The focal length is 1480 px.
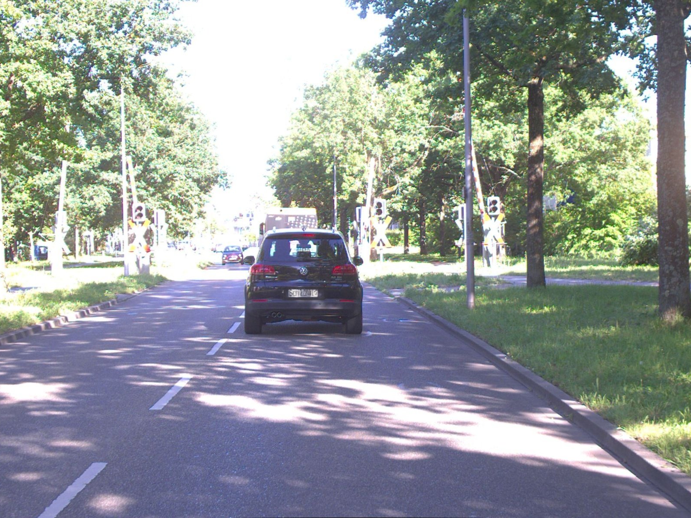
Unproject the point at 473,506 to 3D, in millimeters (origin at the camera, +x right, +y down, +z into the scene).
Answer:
(736, 1411, 8469)

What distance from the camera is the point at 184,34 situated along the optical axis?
3601cm

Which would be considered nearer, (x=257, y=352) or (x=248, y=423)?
(x=248, y=423)

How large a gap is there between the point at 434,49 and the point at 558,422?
693 inches

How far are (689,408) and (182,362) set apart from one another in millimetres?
7950

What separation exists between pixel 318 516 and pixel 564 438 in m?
3.76

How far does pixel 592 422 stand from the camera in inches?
467

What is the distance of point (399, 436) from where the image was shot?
1134cm

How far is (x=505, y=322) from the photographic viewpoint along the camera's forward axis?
22569 millimetres

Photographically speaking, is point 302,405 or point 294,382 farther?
point 294,382

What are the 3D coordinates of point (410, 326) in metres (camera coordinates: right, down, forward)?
(1.11, 1.15, 25.04)

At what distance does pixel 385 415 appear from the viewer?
497 inches

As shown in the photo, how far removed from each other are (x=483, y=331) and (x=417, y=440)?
10795 millimetres

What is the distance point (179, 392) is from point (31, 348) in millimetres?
7663

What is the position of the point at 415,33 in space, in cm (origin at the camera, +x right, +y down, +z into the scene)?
(146, -467, 3076)

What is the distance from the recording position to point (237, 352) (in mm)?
19329

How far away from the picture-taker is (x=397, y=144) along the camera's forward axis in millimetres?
73101

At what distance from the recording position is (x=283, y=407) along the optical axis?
43.9 feet

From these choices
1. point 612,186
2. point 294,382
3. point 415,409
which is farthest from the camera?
point 612,186

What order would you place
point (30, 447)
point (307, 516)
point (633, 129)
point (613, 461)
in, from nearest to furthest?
point (307, 516), point (613, 461), point (30, 447), point (633, 129)

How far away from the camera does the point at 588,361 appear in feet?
51.6

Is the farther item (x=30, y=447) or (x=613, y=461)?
(x=30, y=447)

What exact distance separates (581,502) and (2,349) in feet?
48.7
